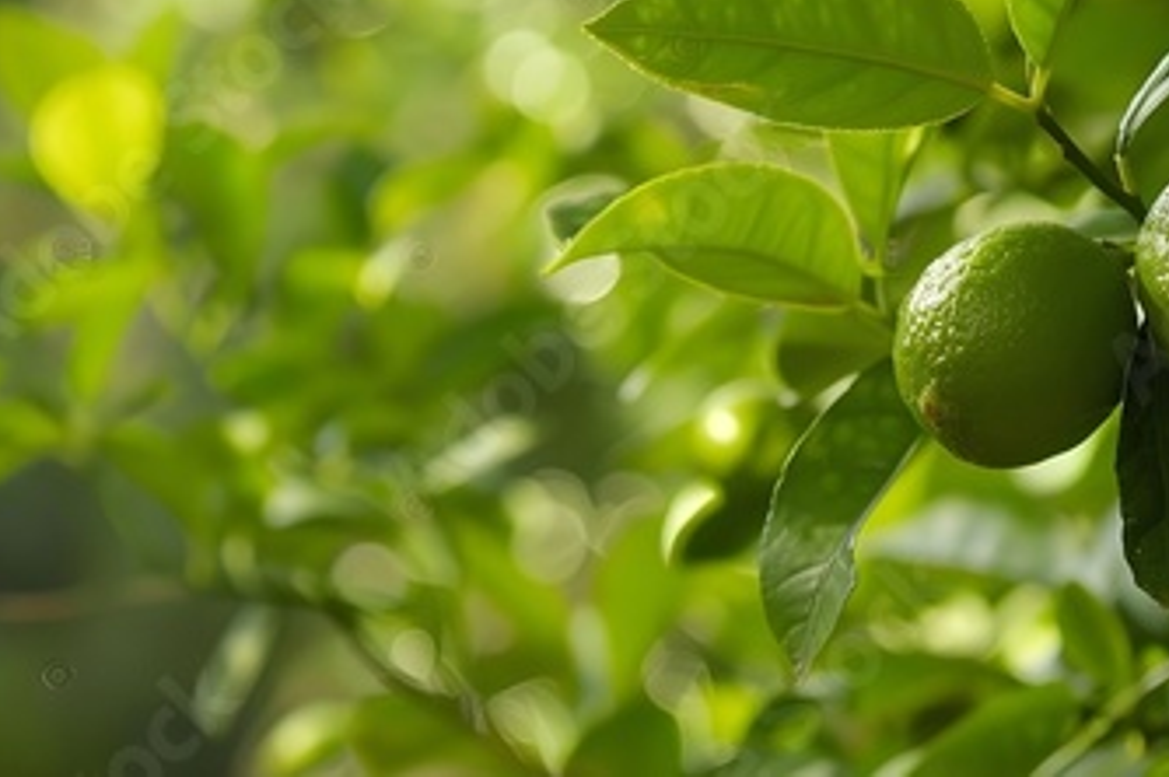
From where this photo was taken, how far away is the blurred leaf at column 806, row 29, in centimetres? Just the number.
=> 58.7
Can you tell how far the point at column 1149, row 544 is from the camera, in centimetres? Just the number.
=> 56.6
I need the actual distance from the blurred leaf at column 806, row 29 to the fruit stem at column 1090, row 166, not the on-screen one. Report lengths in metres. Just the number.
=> 0.063
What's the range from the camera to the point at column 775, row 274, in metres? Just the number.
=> 0.638
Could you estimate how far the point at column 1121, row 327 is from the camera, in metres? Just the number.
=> 0.561
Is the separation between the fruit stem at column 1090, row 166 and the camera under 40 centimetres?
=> No
